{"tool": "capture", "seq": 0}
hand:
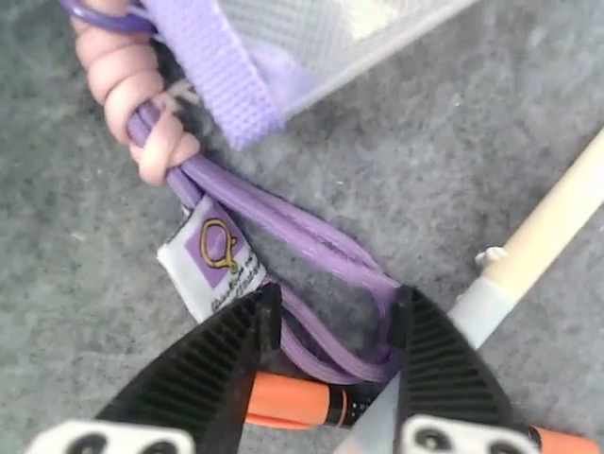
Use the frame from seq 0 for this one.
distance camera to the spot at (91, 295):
11.9 cm
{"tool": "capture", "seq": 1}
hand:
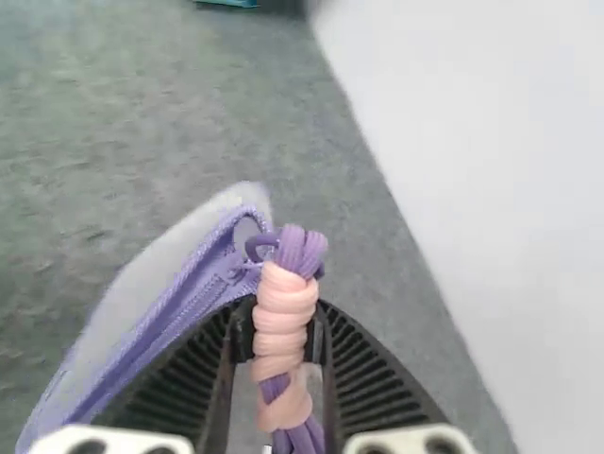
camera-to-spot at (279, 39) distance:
49.2 cm
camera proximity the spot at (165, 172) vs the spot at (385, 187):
the spot at (165, 172)
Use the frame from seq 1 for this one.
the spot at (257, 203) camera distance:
40.9 cm
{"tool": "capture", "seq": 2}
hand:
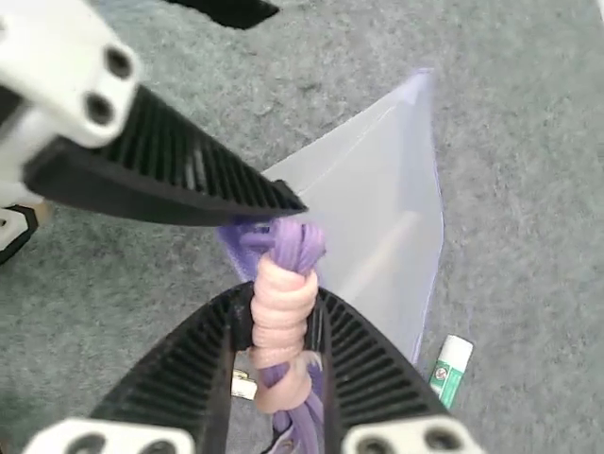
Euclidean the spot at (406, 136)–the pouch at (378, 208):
6.3 cm
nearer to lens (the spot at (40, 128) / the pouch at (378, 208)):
the spot at (40, 128)
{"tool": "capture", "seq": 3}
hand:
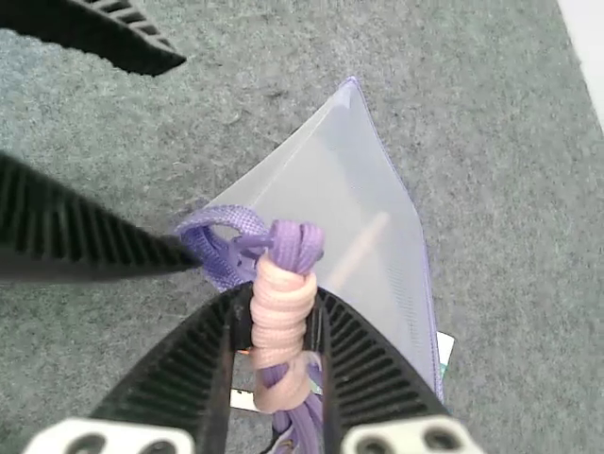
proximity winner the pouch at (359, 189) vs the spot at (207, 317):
the spot at (207, 317)
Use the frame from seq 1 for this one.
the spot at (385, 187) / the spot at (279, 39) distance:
21.0 cm
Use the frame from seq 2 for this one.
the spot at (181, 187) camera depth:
9.3 cm
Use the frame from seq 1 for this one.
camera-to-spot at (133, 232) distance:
34.5 cm
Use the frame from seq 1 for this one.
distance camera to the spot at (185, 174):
38.2 cm
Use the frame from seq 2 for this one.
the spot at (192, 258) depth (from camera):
27.8 cm
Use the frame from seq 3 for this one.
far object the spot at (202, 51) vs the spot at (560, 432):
the spot at (560, 432)
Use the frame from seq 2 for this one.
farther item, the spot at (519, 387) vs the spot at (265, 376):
the spot at (519, 387)
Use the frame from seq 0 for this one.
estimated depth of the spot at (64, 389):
12.6 cm
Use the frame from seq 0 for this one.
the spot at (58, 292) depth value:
11.8 cm
